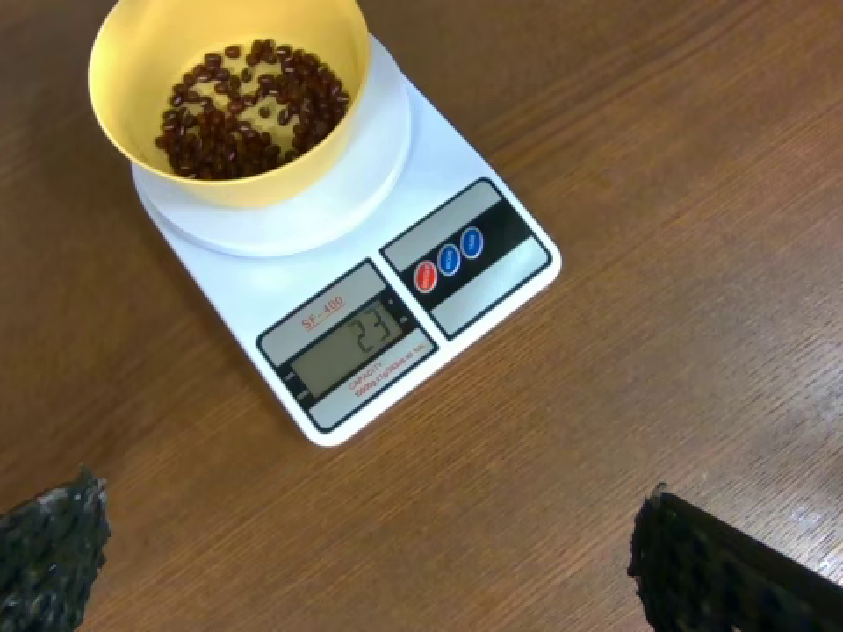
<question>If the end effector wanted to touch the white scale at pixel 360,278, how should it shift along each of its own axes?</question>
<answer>0.8 centimetres left, then 3.2 centimetres down, then 18.5 centimetres forward</answer>
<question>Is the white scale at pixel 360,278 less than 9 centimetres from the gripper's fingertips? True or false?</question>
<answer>false</answer>
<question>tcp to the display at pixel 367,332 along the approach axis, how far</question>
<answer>17.0 centimetres</answer>
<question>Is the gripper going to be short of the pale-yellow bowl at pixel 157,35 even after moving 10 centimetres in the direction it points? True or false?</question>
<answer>true</answer>
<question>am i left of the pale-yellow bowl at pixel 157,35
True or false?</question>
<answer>false</answer>
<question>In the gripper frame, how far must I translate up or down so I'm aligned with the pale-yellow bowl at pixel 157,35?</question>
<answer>7.4 centimetres up</answer>
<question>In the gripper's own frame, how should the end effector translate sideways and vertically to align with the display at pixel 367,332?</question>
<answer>0.5 centimetres left, then 5.4 centimetres down</answer>
